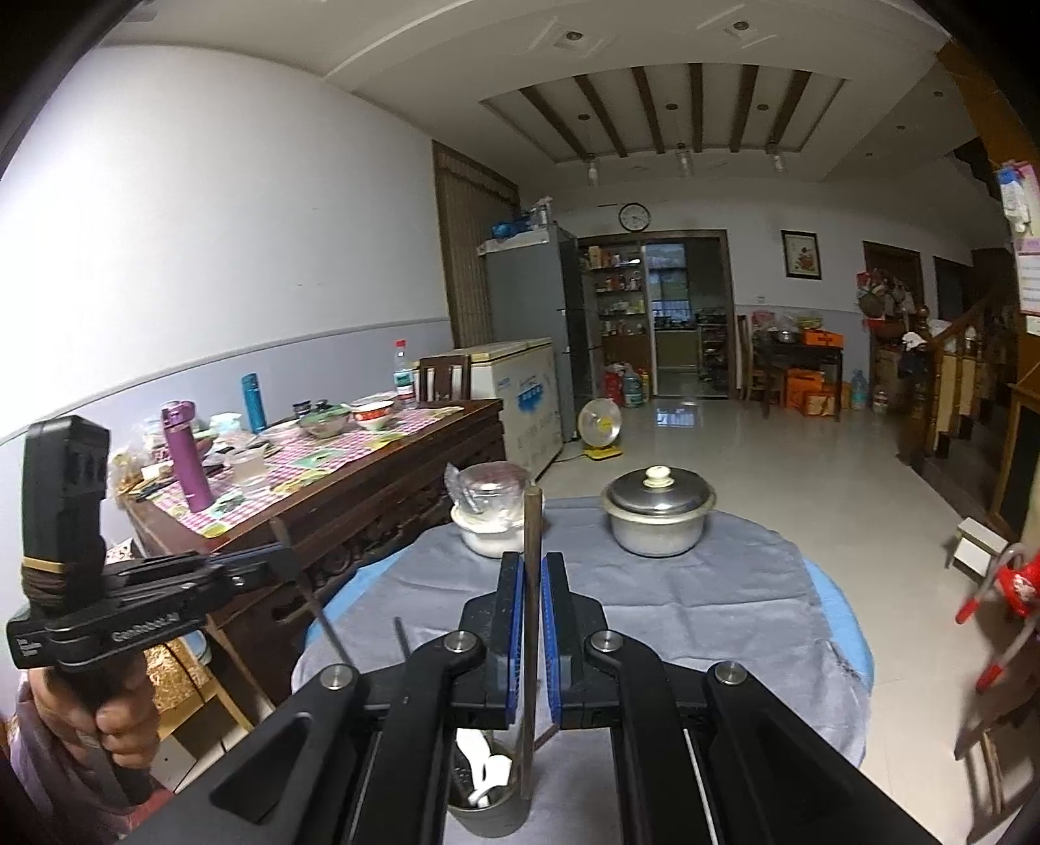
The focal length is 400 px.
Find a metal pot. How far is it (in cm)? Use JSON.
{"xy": [658, 509], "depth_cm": 64.7}
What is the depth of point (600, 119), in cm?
228.5
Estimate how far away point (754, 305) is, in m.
3.750
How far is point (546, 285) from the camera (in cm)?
288.9
